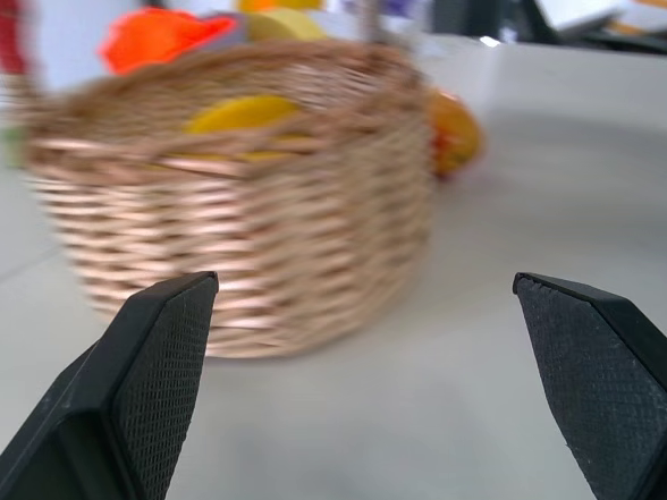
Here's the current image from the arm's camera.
Query: Tell me the distance from the viewpoint to the point at (x=407, y=208). Answer in a sentence.
Result: The estimated depth of the point at (x=407, y=208) from the camera is 21.5cm.
Query: Along the optical axis, what's the offset from the point at (x=592, y=460) to the point at (x=212, y=141)? Answer in a sentence.
Result: The additional distance from the camera to the point at (x=212, y=141), beyond the point at (x=592, y=460), is 7.9cm.
Query: What distance is the point at (x=381, y=160) from the camera at? Answer in a sentence.
Result: The picture puts the point at (x=381, y=160) at a depth of 18.9cm.
Query: What's the range from the camera to the point at (x=225, y=269)? Answer in a sentence.
Result: The z-distance from the camera to the point at (x=225, y=269) is 17.7cm.
